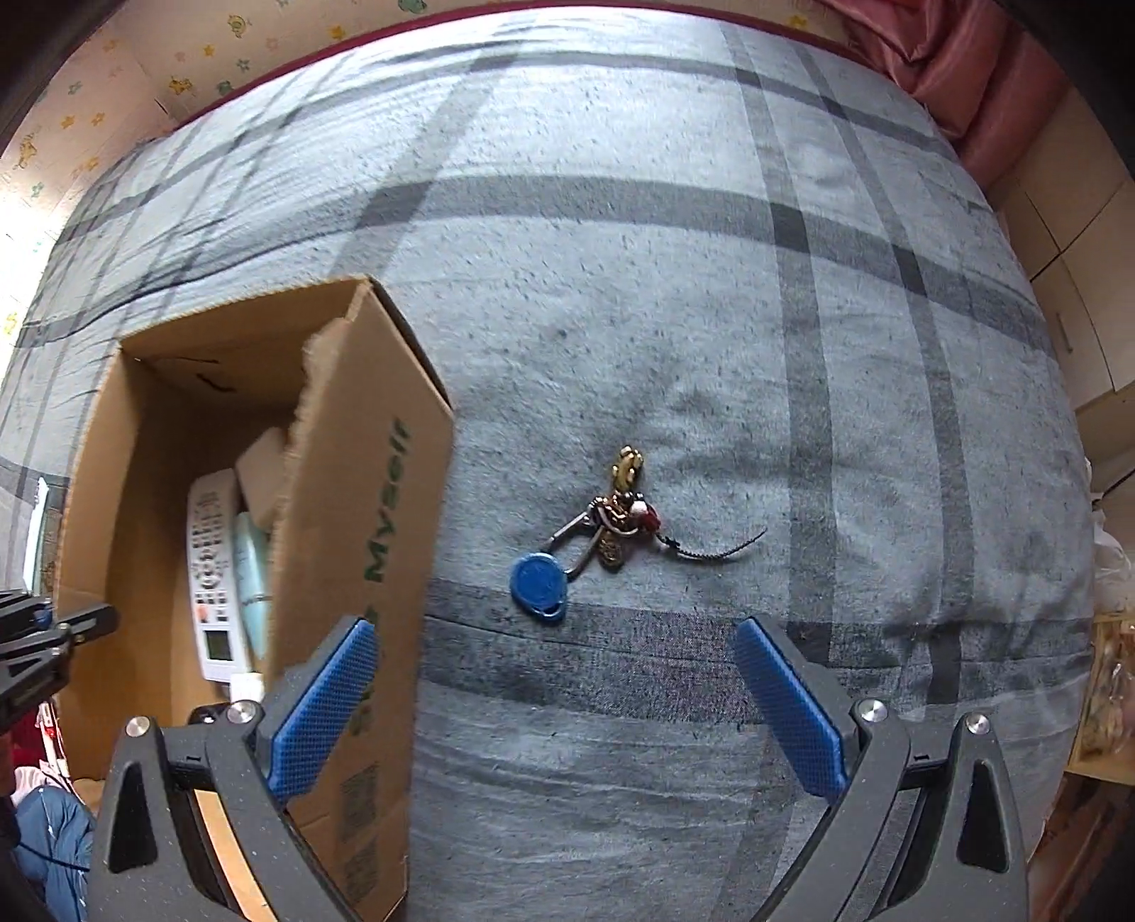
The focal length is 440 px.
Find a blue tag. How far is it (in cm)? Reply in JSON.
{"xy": [539, 585], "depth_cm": 20.5}
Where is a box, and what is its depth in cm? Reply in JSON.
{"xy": [355, 511], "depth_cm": 13.8}
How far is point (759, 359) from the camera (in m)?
0.225
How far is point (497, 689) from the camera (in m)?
0.197
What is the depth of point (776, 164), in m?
0.264
